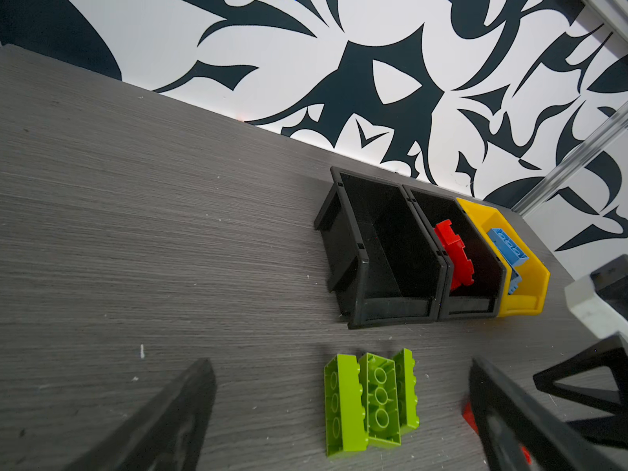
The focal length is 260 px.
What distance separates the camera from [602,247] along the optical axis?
649mm

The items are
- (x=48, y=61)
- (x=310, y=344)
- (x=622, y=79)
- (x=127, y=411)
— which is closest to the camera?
(x=127, y=411)

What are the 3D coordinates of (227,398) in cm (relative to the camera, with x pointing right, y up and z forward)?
(-6.6, -11.8, 21.4)

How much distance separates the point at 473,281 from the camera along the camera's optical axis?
362 mm

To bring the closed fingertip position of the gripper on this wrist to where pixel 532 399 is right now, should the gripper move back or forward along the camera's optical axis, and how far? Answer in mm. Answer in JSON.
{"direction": "back", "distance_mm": 27}

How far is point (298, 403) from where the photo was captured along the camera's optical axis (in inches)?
9.03

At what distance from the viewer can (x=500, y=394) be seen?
0.074m

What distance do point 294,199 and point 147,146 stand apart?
199 mm

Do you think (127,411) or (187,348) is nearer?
(127,411)

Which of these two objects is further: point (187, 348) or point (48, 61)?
point (48, 61)

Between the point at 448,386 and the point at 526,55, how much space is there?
63.8 centimetres

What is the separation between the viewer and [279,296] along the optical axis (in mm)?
287

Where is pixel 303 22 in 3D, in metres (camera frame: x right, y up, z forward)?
(-0.016, 0.334, 0.431)

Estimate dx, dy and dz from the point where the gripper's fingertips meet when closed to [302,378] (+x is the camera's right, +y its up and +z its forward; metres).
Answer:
(-0.018, -0.073, 0.147)

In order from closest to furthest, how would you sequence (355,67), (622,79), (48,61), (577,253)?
(48,61), (355,67), (622,79), (577,253)

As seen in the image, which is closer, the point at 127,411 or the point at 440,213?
the point at 127,411

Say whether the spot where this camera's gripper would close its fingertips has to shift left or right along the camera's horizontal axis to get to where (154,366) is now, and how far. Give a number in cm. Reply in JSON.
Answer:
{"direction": "left", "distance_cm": 12.7}

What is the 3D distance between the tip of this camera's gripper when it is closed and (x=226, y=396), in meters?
0.156

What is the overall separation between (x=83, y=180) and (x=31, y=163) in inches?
1.72

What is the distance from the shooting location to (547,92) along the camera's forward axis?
1.884 ft

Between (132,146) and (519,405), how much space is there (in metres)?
0.423

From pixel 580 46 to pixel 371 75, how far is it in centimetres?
47.4

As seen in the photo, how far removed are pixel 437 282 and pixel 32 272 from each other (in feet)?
1.192

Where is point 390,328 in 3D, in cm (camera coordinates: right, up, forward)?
(9.3, -10.3, 31.0)

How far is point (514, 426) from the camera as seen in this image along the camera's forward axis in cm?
6.9

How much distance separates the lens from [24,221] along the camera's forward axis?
245 millimetres

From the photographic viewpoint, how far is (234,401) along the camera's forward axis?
215 millimetres
